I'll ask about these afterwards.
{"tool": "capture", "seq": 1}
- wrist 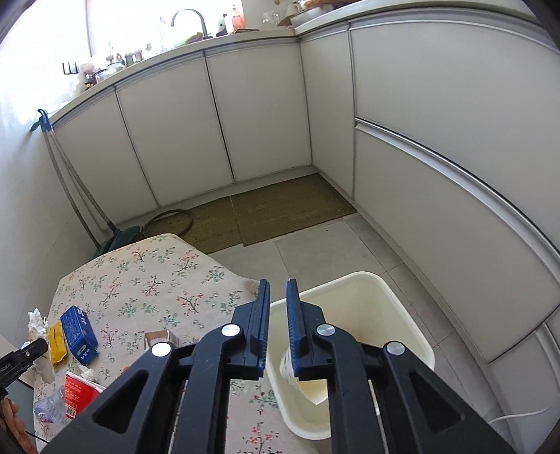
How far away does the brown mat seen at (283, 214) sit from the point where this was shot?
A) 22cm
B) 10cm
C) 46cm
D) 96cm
D) 96cm
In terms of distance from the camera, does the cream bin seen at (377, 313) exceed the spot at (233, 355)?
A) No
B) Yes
B) Yes
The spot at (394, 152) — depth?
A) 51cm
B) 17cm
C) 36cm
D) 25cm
A) 51cm
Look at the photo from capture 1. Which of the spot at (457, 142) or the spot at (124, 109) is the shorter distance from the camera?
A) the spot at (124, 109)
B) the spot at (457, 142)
B) the spot at (457, 142)
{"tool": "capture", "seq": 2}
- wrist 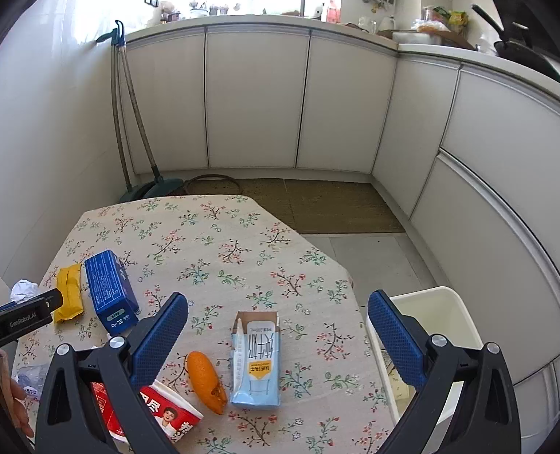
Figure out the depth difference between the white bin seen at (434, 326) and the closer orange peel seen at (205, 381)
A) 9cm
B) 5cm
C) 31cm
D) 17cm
D) 17cm
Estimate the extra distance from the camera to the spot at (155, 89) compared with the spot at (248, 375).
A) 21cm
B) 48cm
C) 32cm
B) 48cm
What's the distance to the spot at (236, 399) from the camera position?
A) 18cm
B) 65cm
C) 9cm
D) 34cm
A) 18cm
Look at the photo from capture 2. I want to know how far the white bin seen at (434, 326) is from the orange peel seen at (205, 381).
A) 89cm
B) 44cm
B) 44cm
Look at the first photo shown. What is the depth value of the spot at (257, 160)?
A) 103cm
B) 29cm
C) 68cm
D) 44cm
A) 103cm
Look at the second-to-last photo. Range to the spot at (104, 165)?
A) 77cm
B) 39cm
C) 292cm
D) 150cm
A) 77cm
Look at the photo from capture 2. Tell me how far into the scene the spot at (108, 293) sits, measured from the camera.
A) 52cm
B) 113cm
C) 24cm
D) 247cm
C) 24cm
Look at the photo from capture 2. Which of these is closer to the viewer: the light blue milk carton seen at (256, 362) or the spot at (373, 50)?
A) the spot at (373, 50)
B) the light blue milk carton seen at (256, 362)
B) the light blue milk carton seen at (256, 362)
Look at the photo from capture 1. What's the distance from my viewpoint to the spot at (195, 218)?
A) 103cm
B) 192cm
A) 103cm
